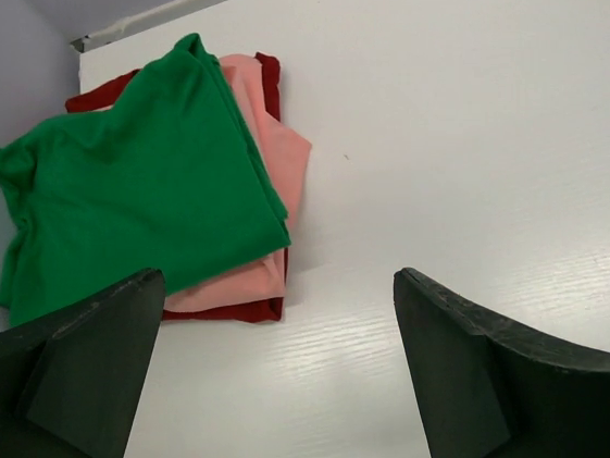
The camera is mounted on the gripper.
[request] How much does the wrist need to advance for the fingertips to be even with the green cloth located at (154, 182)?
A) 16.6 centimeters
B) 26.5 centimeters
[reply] A
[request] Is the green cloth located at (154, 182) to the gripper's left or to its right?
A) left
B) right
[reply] A
